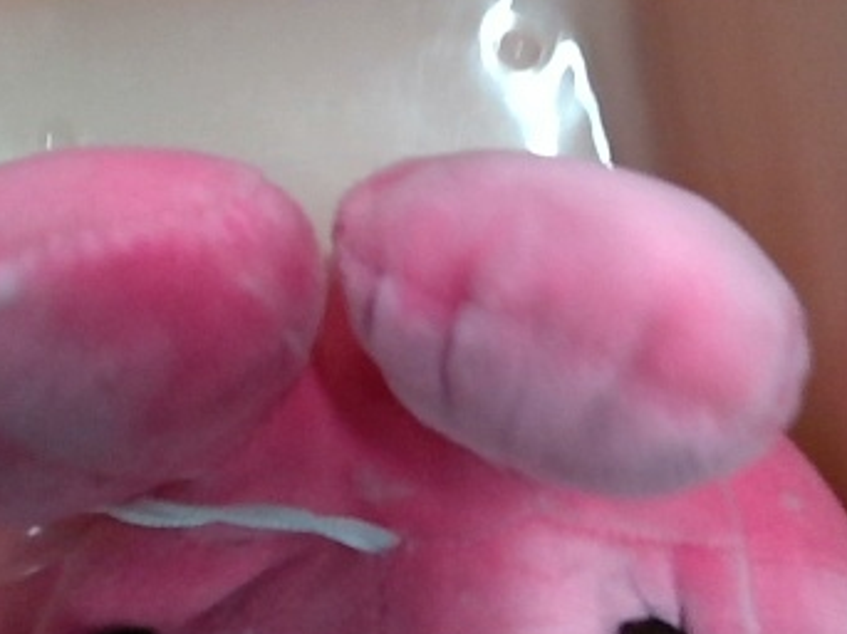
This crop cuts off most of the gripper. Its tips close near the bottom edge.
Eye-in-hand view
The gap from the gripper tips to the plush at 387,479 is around 3.0 centimetres.
